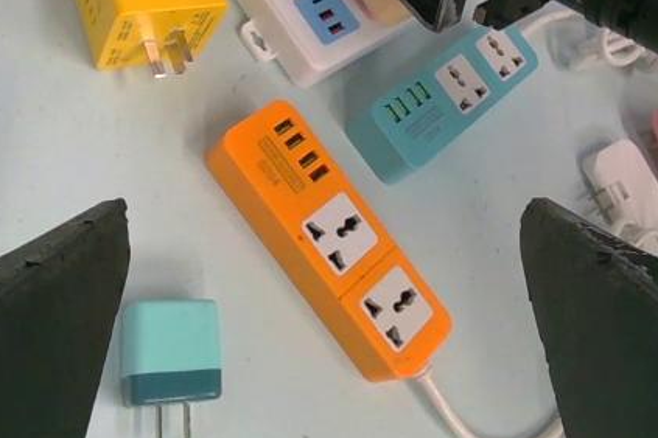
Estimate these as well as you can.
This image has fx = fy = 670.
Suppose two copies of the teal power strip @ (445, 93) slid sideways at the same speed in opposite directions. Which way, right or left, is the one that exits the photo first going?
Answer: Right.
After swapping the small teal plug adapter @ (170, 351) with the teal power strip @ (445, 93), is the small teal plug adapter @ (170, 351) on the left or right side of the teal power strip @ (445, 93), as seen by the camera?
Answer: Right.
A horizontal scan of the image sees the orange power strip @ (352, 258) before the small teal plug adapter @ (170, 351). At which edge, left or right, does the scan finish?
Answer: Left.
